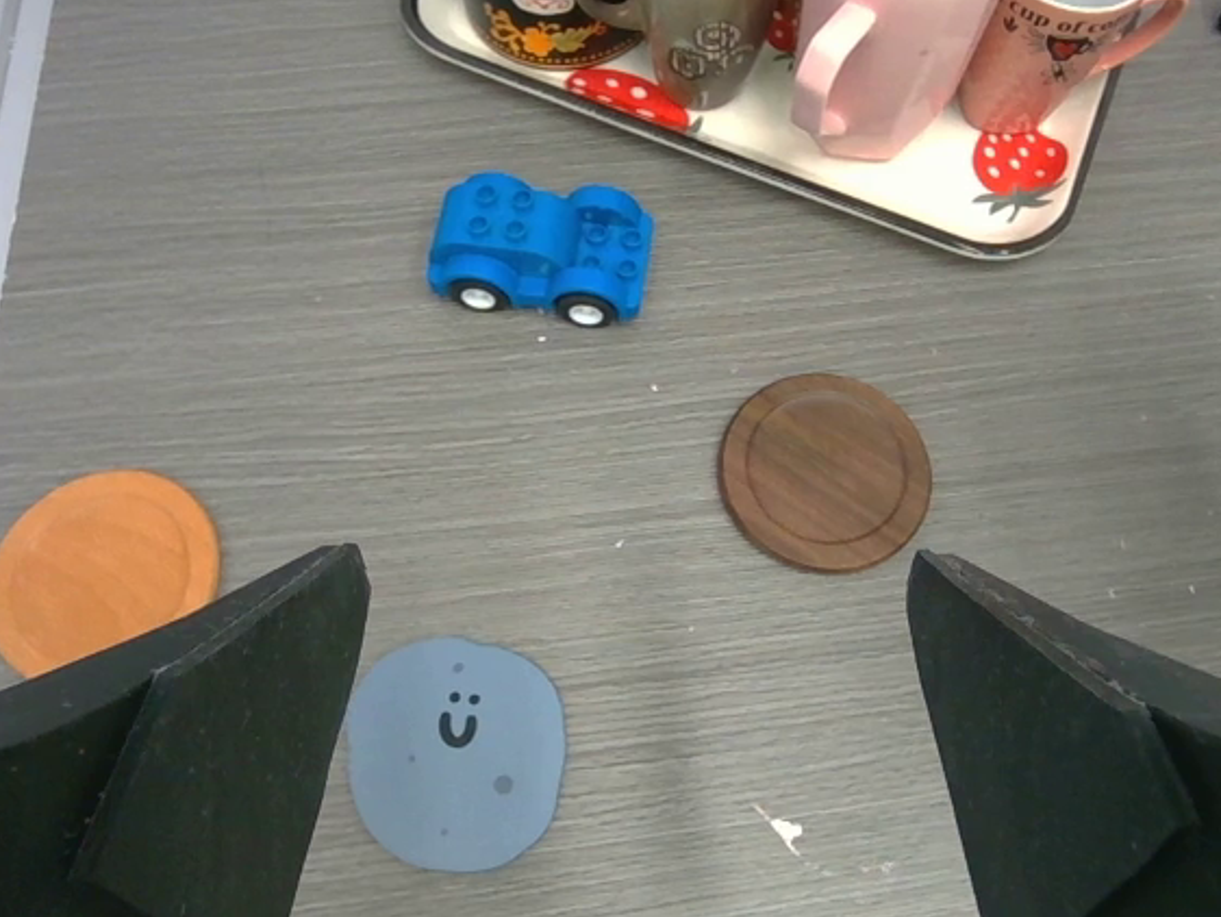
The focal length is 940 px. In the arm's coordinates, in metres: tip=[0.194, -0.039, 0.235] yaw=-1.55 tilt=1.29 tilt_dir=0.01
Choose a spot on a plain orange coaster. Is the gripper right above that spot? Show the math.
Plain orange coaster: pixel (105, 572)
Spot straight below the gripper: (624, 744)
Gap right in the picture ≈ -0.208 m
Gap up in the picture ≈ 0.065 m
Picture right, in the arm's axes = (cos(yaw), sin(yaw)) = (cos(-1.55), sin(-1.55)) = (0.021, -1.000)
Picture up, in the arm's axes = (-sin(yaw), cos(yaw)) = (1.000, 0.021)
Move = gap right · picture right + gap up · picture up = -0.208 · (0.021, -1.000) + 0.065 · (1.000, 0.021) = (0.061, 0.209) m
Target = tip + move = (0.194, -0.039) + (0.061, 0.209) = (0.255, 0.170) m
Length of the move = √(0.061² + 0.209²) = 0.218 m
Lined up (within 0.02 m)? 0.218 ≥ 0.02, so no
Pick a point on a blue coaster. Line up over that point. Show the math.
Blue coaster: pixel (457, 739)
Spot straight below the gripper: (624, 744)
Gap right in the picture ≈ -0.063 m
Gap up in the picture ≈ 0.002 m
Picture right, in the arm's axes = (cos(yaw), sin(yaw)) = (cos(-1.55), sin(-1.55)) = (0.021, -1.000)
Picture up, in the arm's axes = (-sin(yaw), cos(yaw)) = (1.000, 0.021)
Move = gap right · picture right + gap up · picture up = -0.063 · (0.021, -1.000) + 0.002 · (1.000, 0.021) = (0.001, 0.063) m
Target = tip + move = (0.194, -0.039) + (0.001, 0.063) = (0.195, 0.024) m
Length of the move = √(0.001² + 0.063²) = 0.063 m
Lined up before the move (within 0.02 m)? 0.063 ≥ 0.02, so no
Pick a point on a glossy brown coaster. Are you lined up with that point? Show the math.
Glossy brown coaster: pixel (826, 472)
Spot straight below the gripper: (624, 744)
Gap right in the picture ≈ 0.084 m
Gap up in the picture ≈ 0.110 m
Picture right, in the arm's axes = (cos(yaw), sin(yaw)) = (cos(-1.55), sin(-1.55)) = (0.021, -1.000)
Picture up, in the arm's axes = (-sin(yaw), cos(yaw)) = (1.000, 0.021)
Move = gap right · picture right + gap up · picture up = 0.084 · (0.021, -1.000) + 0.110 · (1.000, 0.021) = (0.112, -0.082) m
Target = tip + move = (0.194, -0.039) + (0.112, -0.082) = (0.306, -0.121) m
Length of the move = √(0.112² + (-0.082)²) = 0.139 m
Lined up (within 0.02 m)? 0.139 ≥ 0.02, so no
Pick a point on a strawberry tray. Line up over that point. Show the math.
Strawberry tray: pixel (937, 192)
Spot straight below the gripper: (624, 744)
Gap right in the picture ≈ 0.150 m
Gap up in the picture ≈ 0.257 m
Picture right, in the arm's axes = (cos(yaw), sin(yaw)) = (cos(-1.55), sin(-1.55)) = (0.021, -1.000)
Picture up, in the arm's axes = (-sin(yaw), cos(yaw)) = (1.000, 0.021)
Move = gap right · picture right + gap up · picture up = 0.150 · (0.021, -1.000) + 0.257 · (1.000, 0.021) = (0.260, -0.145) m
Target = tip + move = (0.194, -0.039) + (0.260, -0.145) = (0.454, -0.184) m
Length of the move = √(0.260² + (-0.145)²) = 0.298 m
Lined up before the move (within 0.02 m)? 0.298 ≥ 0.02, so no
